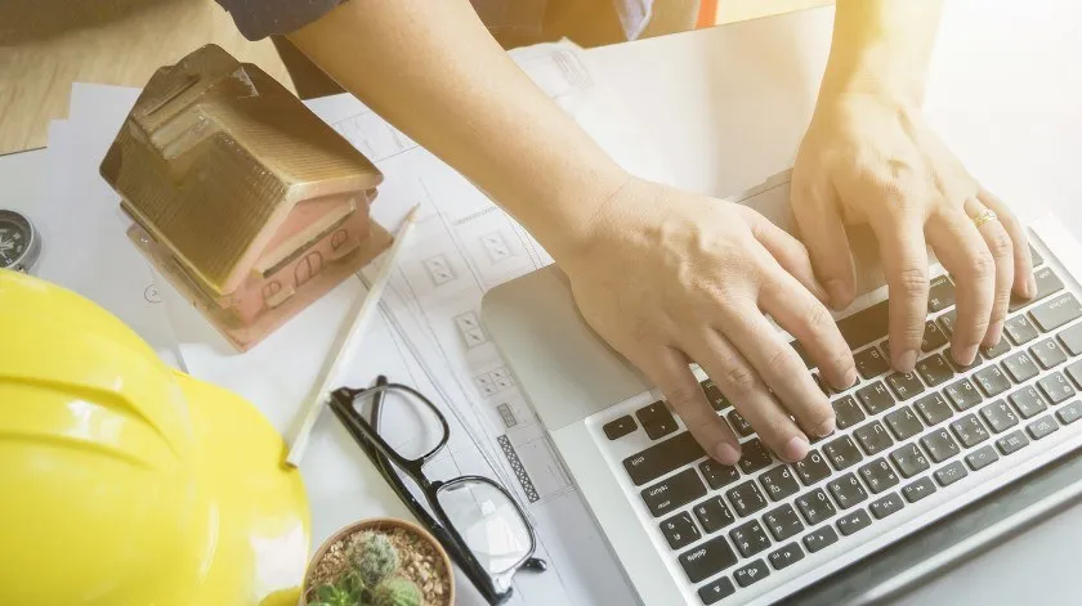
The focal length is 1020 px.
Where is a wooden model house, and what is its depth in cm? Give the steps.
Position in the image: (242, 194)
Edges: (150, 81), (325, 292)
Span in the image = sqrt((325 - 150)**2 + (292 - 81)**2) = 274 px
Real span ~ 13.7 cm
Depth = focal length * real span / span in the image = 1020 * 13.7 / 274 = 51.0 cm
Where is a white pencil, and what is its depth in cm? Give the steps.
Position in the image: (345, 345)
Edges: (286, 463), (415, 206)
Span in the image = sqrt((415 - 286)**2 + (463 - 206)**2) = 288 px
Real span ~ 15.4 cm
Depth = focal length * real span / span in the image = 1020 * 15.4 / 288 = 54.5 cm
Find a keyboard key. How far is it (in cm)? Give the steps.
Position in the image: (662, 458)
Edges: (627, 472), (697, 444)
Span in the image = sqrt((697 - 627)**2 + (472 - 444)**2) = 75 px
Real span ~ 3.7 cm
Depth = focal length * real span / span in the image = 1020 * 3.7 / 75 = 50.3 cm
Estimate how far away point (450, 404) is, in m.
0.543
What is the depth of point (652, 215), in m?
0.549
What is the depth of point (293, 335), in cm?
55.4
